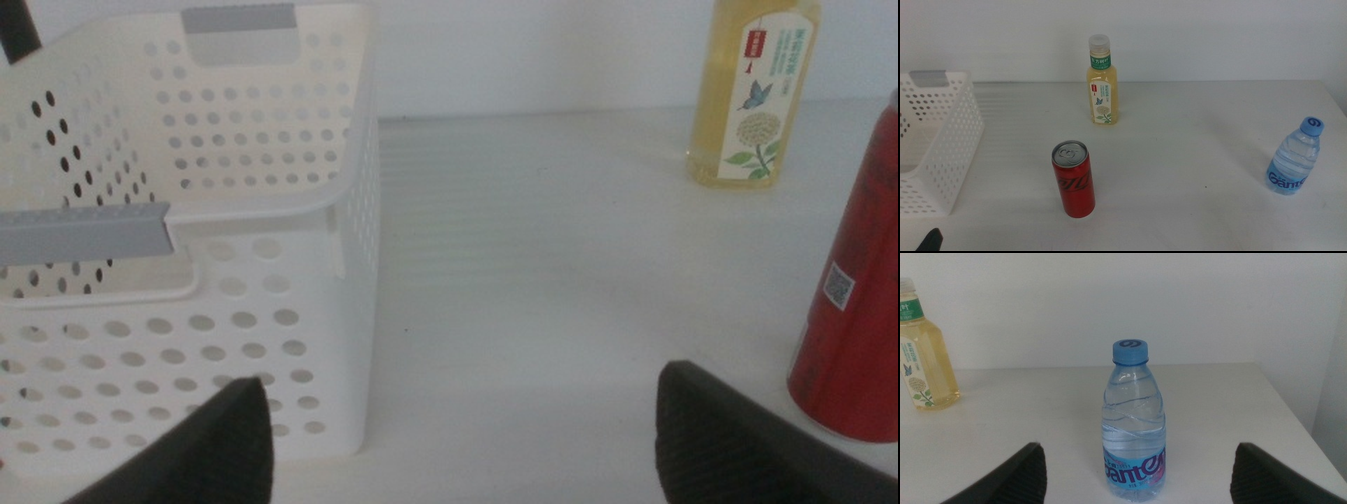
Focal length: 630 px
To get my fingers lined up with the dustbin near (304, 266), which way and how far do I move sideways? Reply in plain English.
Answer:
The off-center distance of the dustbin near (304, 266) from the gripper centerline is 5.4 cm to the left.
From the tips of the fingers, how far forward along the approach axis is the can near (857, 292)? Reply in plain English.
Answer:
Along the gripper's pointing direction, the can near (857, 292) lies ahead of the fingertips by 13.1 cm.
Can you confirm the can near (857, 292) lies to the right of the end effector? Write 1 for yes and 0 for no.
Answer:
1
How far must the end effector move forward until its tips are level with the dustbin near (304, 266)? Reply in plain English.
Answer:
In the gripper's forward direction, the gap from the tips to the dustbin near (304, 266) measures 10.4 cm.
